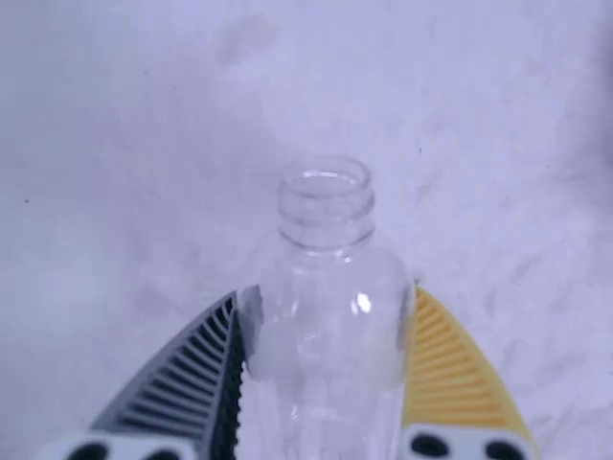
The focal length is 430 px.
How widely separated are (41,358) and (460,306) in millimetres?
162

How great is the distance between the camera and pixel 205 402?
86 mm

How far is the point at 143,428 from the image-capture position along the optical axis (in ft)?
0.256

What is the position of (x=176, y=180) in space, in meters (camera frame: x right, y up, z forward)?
(-0.048, 0.019, 0.160)

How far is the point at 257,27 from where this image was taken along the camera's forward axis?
0.155m

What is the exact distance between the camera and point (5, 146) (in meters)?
0.158

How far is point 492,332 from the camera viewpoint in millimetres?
169

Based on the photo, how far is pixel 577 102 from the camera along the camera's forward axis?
0.160m

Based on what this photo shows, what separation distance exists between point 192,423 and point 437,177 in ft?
0.396

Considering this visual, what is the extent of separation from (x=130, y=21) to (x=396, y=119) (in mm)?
101

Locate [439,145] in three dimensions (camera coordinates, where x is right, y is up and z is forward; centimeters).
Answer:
(4.9, 3.2, 16.1)

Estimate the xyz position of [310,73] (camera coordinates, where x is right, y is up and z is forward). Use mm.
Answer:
(1, 58, 157)

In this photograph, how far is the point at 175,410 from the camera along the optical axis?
3.28 inches

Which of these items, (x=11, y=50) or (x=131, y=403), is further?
(x=11, y=50)

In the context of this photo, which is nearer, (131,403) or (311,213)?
(131,403)

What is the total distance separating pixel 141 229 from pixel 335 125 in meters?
0.082

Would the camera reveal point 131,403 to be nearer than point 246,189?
Yes

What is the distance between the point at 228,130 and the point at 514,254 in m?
0.117

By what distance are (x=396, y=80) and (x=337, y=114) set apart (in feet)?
0.080

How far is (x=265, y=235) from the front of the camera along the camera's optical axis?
0.163 meters

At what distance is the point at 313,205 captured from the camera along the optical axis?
0.152 meters
